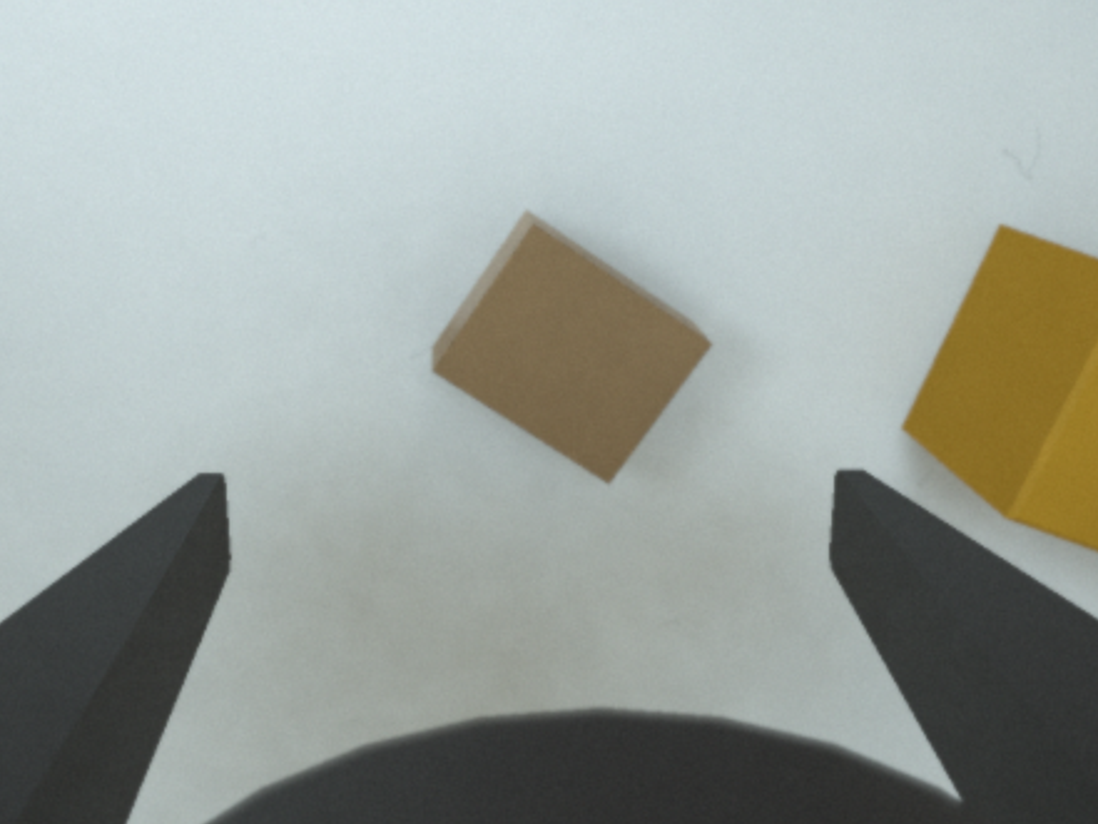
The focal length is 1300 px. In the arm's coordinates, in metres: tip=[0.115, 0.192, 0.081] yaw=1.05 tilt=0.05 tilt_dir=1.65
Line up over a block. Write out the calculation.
Block: at (568, 347)
Going straight down, the gripper lands at: (493, 333)
Error right in the picture ≈ 0.017 m
Error up in the picture ≈ -0.004 m
Picture right, in the arm's axes = (cos(yaw), sin(yaw)) = (cos(1.05), sin(1.05)) = (0.498, 0.867)
Picture up, in the arm's axes = (-sin(yaw), cos(yaw)) = (-0.867, 0.498)
Move = error right × picture right + error up × picture up = 0.017 × (0.498, 0.867) + (-0.004) × (-0.867, 0.498) = (0.012, 0.013) m
Goal = tip + move = (0.115, 0.192) + (0.012, 0.013) = (0.127, 0.205) m
Distance to move = √(0.012² + 0.013²) = 0.018 m
Already lined up (within 0.02 m)? 0.018 < 0.02, so yes
